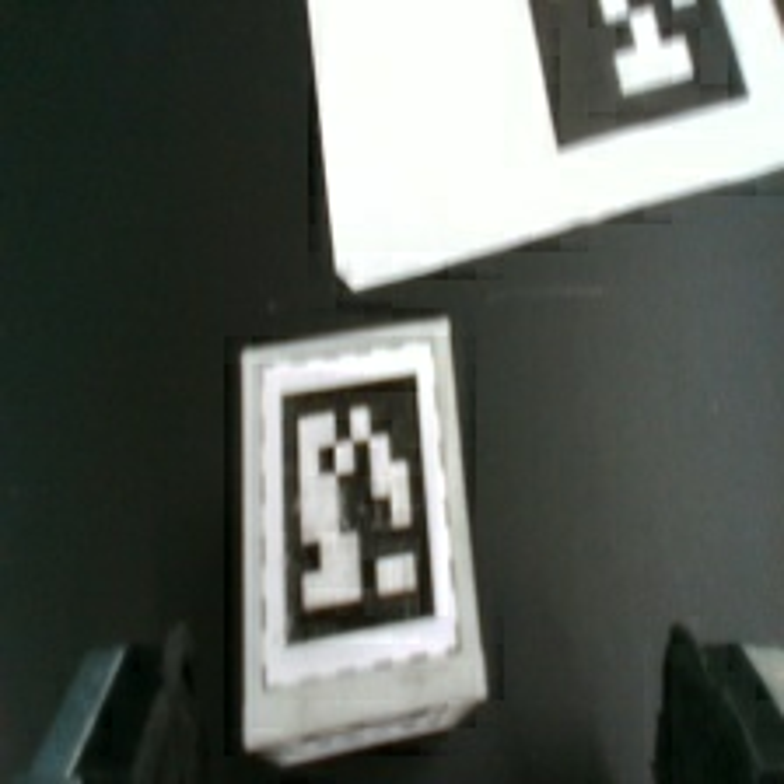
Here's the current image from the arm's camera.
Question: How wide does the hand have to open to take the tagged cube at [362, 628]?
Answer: ~29 millimetres

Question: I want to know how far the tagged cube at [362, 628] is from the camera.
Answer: ~72 millimetres

